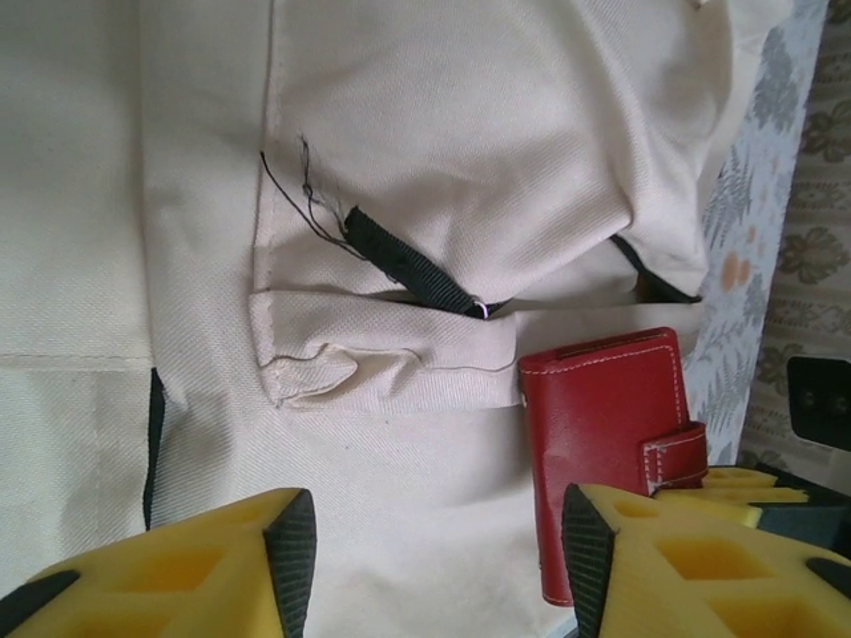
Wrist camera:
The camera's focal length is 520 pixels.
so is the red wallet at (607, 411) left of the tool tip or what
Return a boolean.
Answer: False
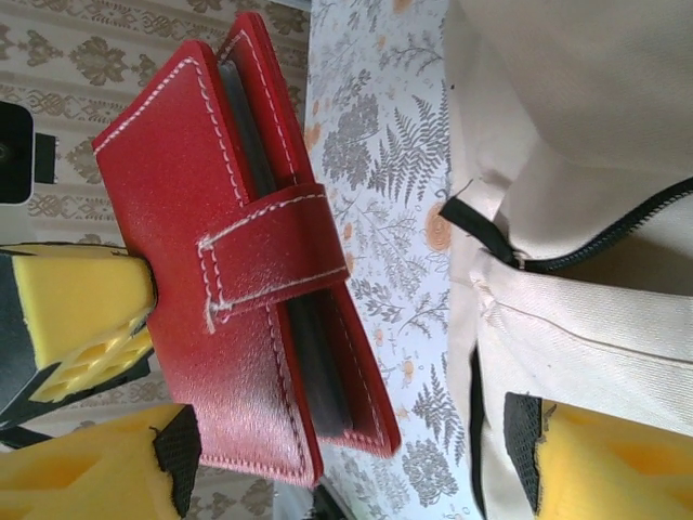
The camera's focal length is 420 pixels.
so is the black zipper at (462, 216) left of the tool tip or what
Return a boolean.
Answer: False
